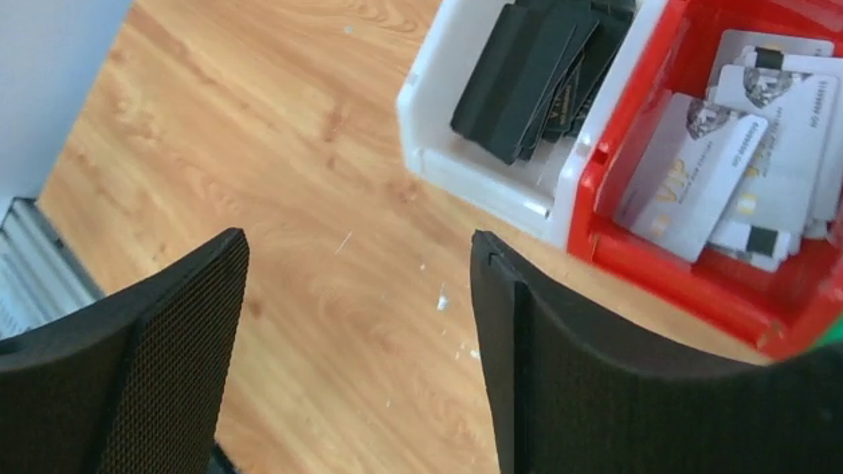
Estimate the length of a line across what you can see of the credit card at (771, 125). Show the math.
True size ≈ 8.5 cm
Opposite edges: (760, 227), (778, 70)
Size in pixels = √((778 - 760)² + (227 - 70)²) = 158 px
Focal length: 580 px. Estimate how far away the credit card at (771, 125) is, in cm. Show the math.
Depth = focal length · true size / size in pixels = 580 · 8.5 / 158 = 31.2 cm
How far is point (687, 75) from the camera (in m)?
0.334
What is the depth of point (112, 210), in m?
0.602
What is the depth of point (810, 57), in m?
0.304
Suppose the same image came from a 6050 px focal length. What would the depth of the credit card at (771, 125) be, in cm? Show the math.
Depth = focal length · true size / size in pixels = 6050 · 8.5 / 158 = 325.5 cm
